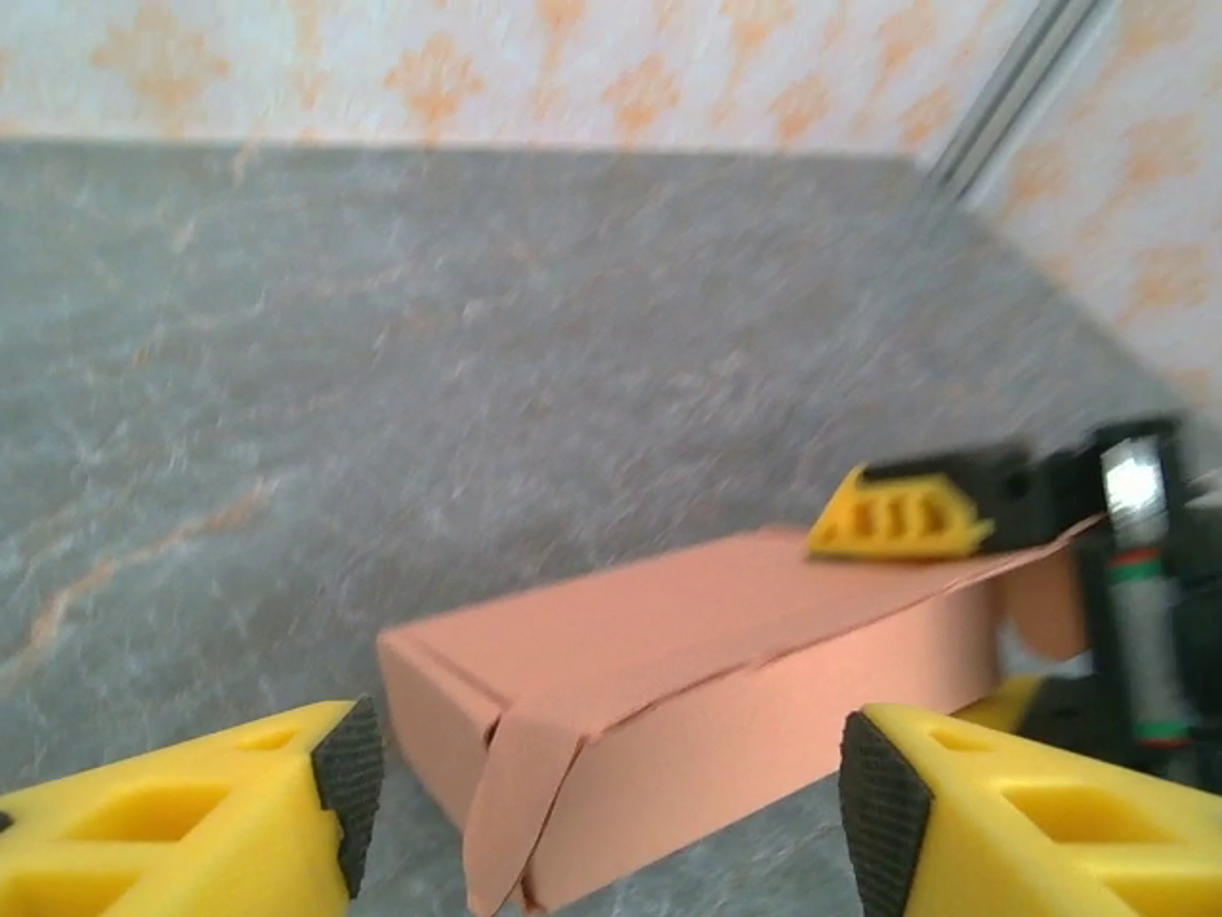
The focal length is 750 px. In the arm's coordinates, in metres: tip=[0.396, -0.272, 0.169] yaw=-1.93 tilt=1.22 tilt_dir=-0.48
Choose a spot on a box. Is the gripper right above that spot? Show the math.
Box: at (745, 671)
Where the gripper would land: (523, 854)
Error right in the image ≈ 0.039 m
Error up in the image ≈ 0.033 m
Image right, in the arm's axes = (cos(yaw), sin(yaw)) = (cos(-1.93), sin(-1.93)) = (-0.352, -0.936)
Image up, in the arm's axes = (-sin(yaw), cos(yaw)) = (0.936, -0.352)
Move = error right × image right + error up × image up = 0.039 × (-0.352, -0.936) + 0.033 × (0.936, -0.352) = (0.017, -0.048) m
Goal = tip + move = (0.396, -0.272) + (0.017, -0.048) = (0.413, -0.320) m
Distance to move = √(0.017² + (-0.048)²) = 0.051 m
Lined up (within 0.02 m)? 0.051 ≥ 0.02, so no
